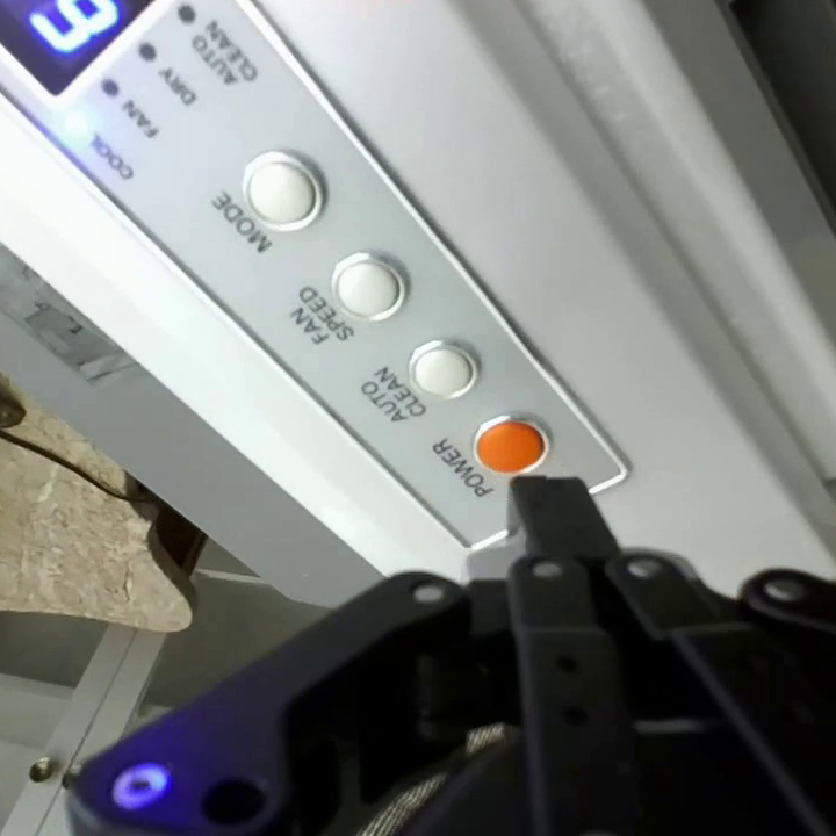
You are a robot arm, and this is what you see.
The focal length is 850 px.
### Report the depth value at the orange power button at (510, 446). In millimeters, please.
198

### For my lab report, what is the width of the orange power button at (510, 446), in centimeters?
1.7

